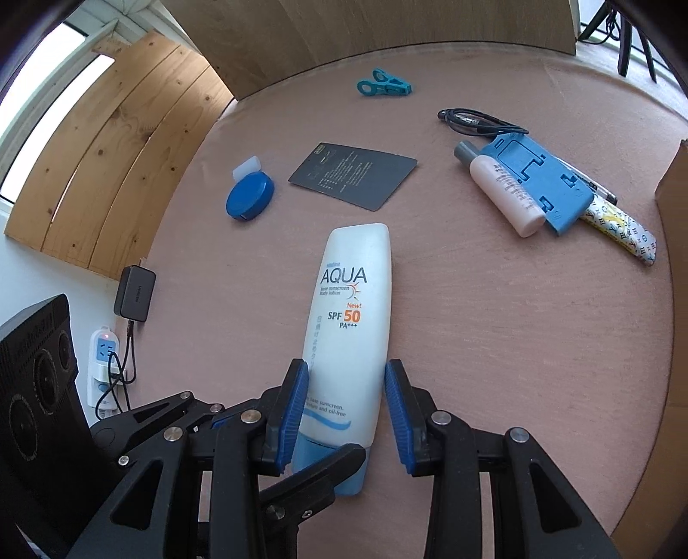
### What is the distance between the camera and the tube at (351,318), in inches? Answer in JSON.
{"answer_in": 4.8}

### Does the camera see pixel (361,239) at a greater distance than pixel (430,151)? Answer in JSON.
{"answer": false}

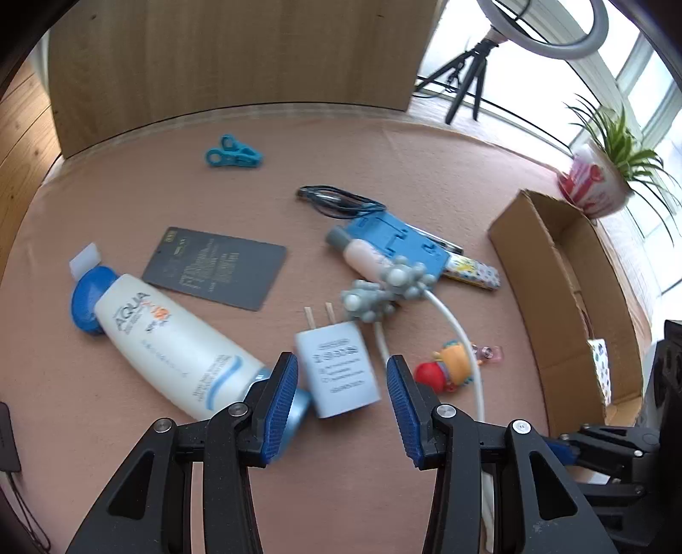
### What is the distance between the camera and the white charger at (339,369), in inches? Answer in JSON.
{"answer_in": 5.1}

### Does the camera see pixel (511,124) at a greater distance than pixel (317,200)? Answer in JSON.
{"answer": true}

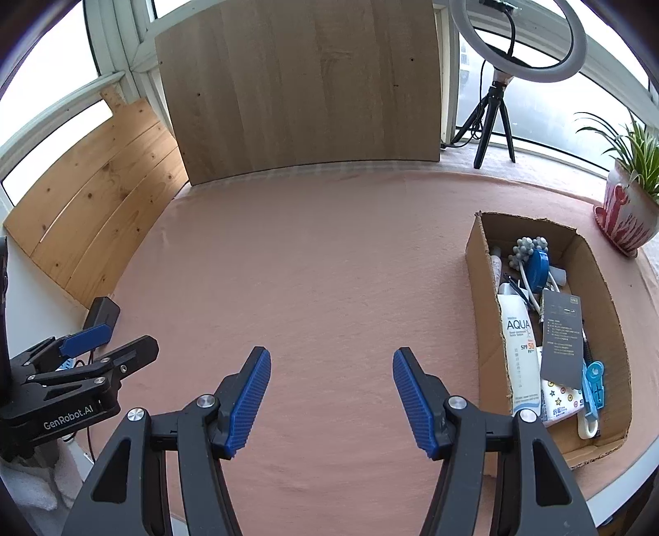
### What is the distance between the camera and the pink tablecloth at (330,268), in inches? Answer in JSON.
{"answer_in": 11.7}

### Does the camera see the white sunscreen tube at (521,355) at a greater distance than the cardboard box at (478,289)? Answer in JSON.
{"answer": false}

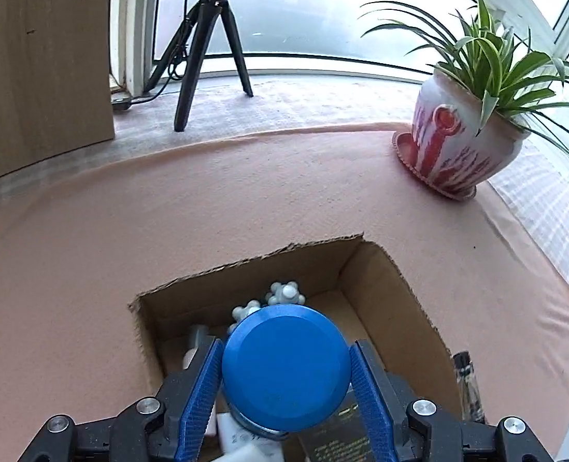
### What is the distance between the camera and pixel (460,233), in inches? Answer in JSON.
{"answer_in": 14.4}

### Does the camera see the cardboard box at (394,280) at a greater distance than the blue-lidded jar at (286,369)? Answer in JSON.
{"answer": true}

